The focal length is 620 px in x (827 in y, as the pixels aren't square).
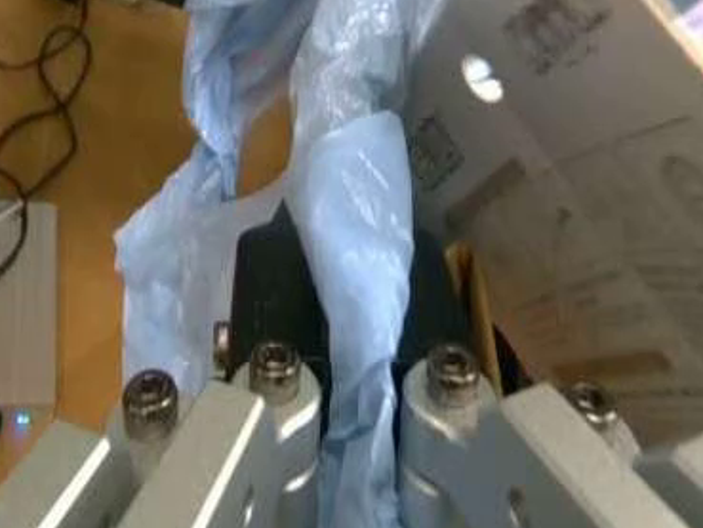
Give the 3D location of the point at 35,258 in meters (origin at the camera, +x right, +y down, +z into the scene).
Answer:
(-0.457, -0.005, 0.846)

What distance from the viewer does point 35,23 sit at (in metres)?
1.08

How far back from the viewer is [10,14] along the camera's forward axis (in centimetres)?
106.1

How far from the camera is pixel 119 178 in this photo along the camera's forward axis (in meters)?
1.02

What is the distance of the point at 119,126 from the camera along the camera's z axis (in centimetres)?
107.1

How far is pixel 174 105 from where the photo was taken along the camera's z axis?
1157 mm

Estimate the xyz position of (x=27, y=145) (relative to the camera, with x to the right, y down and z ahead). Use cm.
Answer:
(-53.8, -14.6, 96.2)

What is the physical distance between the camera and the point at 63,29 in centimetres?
110.7

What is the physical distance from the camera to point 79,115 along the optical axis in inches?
40.95

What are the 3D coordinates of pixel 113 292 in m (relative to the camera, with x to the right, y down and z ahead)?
(-0.371, 0.034, 0.929)

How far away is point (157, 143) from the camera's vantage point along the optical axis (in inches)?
43.12

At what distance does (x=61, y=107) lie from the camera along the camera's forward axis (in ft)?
3.37
